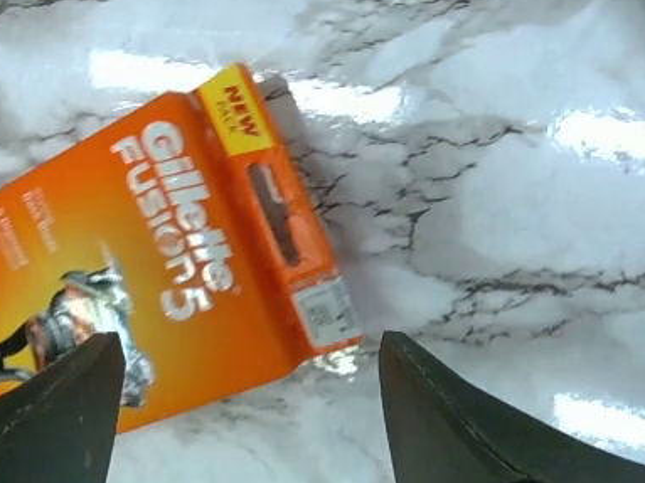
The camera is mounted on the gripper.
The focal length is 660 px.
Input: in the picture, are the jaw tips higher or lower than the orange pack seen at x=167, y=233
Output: lower
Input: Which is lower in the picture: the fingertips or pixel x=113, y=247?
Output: the fingertips
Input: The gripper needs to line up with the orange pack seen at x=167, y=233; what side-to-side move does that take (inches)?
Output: left 1.2in
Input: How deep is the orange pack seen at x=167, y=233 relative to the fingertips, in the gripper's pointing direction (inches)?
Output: 2.7in
